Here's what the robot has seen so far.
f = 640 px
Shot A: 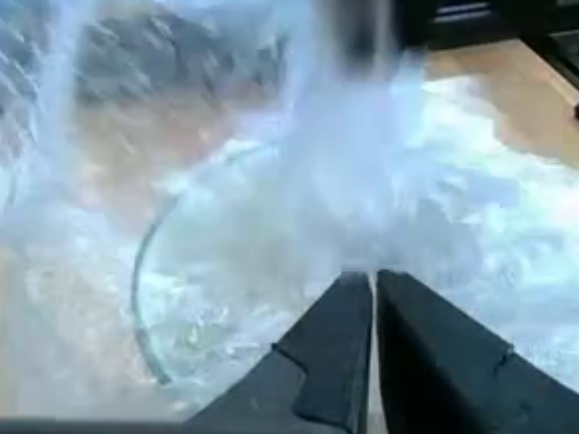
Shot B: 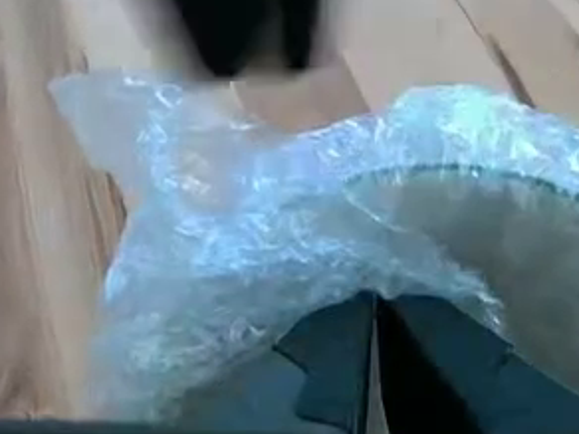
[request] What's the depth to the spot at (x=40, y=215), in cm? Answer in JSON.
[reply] {"estimate_cm": 20.4}
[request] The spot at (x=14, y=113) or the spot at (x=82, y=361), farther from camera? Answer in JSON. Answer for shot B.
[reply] {"estimate": "spot at (x=14, y=113)"}
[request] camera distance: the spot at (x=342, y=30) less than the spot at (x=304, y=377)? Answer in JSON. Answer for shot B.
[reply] {"estimate": false}
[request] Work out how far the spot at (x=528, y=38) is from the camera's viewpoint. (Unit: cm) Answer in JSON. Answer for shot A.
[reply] {"estimate_cm": 37.1}
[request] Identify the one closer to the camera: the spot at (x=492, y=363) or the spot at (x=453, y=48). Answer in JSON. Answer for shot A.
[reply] {"estimate": "spot at (x=492, y=363)"}
